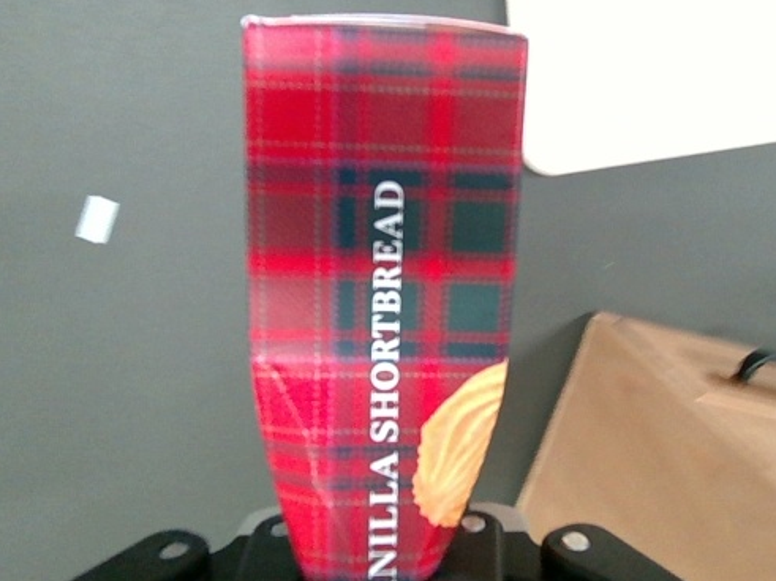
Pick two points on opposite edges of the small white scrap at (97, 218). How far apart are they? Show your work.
True size ≈ 3.8 cm
Opposite edges: (90, 241), (104, 197)
Size in pixels = √((104 − 90)² + (241 − 197)²) = 46 px
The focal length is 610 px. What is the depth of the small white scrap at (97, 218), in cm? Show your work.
Distance from the camera = focal length × true size / size in pixels = 610 × 3.8 / 46 = 50.4 cm
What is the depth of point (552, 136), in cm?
53.2
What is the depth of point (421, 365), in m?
0.097
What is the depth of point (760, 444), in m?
0.393
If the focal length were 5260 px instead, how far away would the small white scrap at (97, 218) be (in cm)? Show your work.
Distance from the camera = focal length × true size / size in pixels = 5260 × 3.8 / 46 = 434.5 cm
